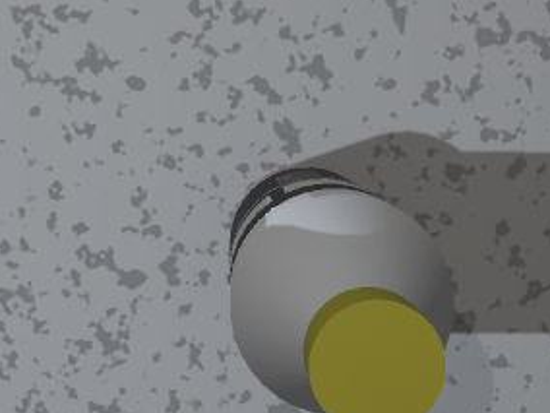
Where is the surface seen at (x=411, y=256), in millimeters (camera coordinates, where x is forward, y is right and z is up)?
(222, 36, -13)

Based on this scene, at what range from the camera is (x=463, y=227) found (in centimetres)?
37.2

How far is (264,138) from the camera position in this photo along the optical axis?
1.190 feet

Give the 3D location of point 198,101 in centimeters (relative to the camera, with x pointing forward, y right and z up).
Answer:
(35.9, -3.3, 4.6)

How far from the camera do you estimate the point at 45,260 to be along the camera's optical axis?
0.364 m

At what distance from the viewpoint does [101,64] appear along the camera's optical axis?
0.355 metres

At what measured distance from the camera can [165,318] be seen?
14.55 inches

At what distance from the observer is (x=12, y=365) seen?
0.368 meters

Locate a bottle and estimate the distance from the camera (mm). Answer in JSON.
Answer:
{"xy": [357, 330], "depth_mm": 183}

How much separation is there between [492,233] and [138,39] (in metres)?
0.177

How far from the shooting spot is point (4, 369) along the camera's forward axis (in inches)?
14.50

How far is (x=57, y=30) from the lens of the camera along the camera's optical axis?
0.352 metres
